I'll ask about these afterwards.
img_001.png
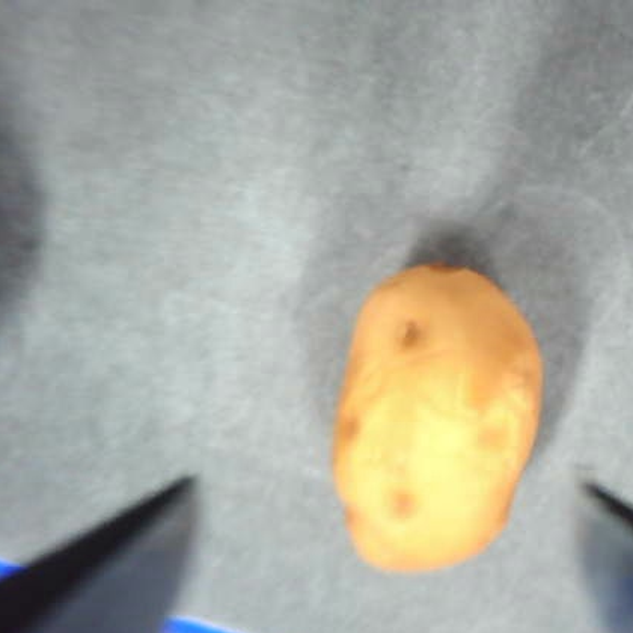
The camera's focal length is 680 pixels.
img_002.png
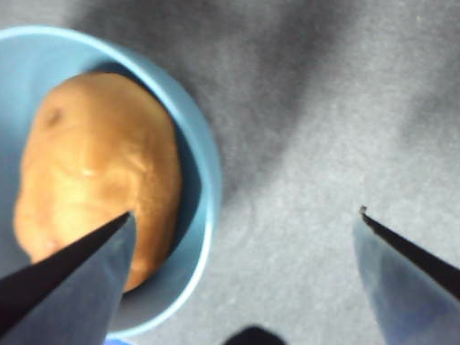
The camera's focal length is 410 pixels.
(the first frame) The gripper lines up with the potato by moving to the right.
